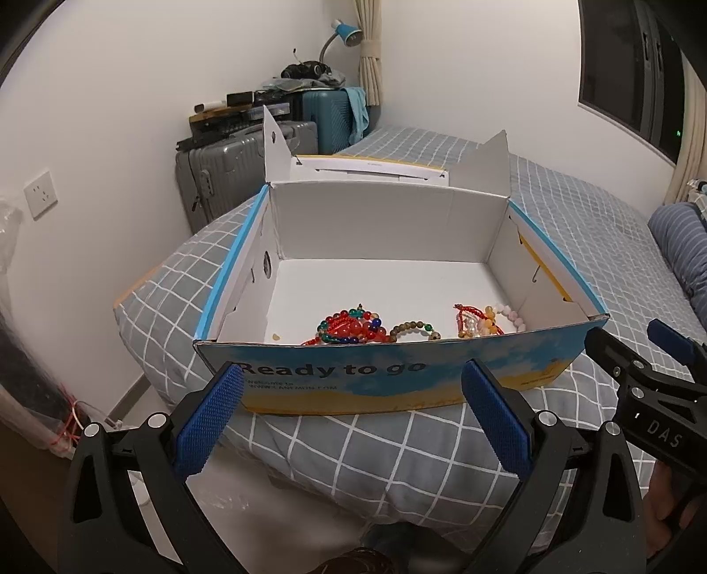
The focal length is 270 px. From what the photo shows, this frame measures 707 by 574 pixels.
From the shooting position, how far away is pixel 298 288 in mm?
341

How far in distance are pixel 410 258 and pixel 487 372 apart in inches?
12.22

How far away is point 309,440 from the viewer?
218 mm

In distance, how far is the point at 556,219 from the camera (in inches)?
24.57

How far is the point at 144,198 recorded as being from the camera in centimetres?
59.2

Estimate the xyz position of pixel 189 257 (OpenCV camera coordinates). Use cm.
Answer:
(-25.6, -5.1, 37.3)

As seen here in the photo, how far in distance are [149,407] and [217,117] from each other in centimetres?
96.4

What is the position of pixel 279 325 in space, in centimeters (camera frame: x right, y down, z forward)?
(-8.1, 4.0, 29.7)

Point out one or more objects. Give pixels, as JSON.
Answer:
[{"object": "pink beaded bracelet", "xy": [512, 316]}, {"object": "brown-and-green beaded bracelet", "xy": [413, 330]}]

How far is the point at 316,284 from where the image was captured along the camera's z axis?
0.347m

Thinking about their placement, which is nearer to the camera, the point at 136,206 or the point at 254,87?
the point at 136,206

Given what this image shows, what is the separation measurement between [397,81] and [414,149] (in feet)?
1.466

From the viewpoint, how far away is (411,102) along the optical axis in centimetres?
106.0

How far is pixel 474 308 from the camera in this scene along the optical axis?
314mm

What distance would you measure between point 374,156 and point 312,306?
2.513 feet

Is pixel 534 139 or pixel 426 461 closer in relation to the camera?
pixel 426 461

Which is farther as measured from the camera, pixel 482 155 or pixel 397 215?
pixel 482 155

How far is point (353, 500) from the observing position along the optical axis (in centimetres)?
20.2
